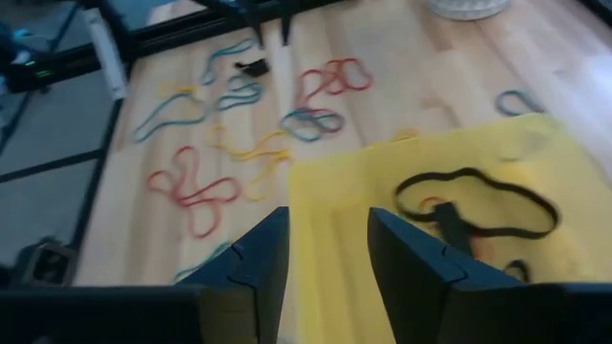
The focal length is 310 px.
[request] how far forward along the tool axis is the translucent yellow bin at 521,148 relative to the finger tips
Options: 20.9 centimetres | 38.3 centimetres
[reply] 20.9 centimetres
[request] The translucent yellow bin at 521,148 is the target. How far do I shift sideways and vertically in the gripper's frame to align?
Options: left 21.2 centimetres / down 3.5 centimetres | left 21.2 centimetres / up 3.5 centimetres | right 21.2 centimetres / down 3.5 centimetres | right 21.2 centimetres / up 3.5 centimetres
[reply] right 21.2 centimetres / down 3.5 centimetres
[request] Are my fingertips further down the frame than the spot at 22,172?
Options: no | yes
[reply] yes
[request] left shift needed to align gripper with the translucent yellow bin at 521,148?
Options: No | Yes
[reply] No
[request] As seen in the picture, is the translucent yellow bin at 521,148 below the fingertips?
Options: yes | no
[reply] no
